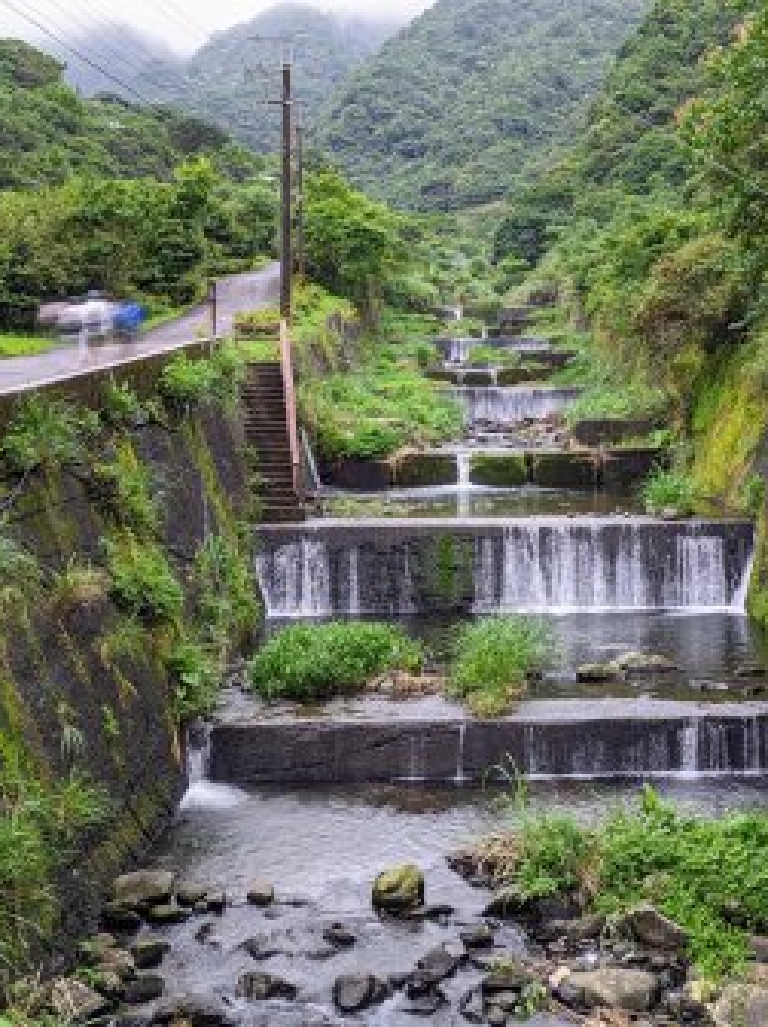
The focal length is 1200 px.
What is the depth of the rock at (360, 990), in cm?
785.5
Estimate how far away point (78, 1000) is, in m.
7.31
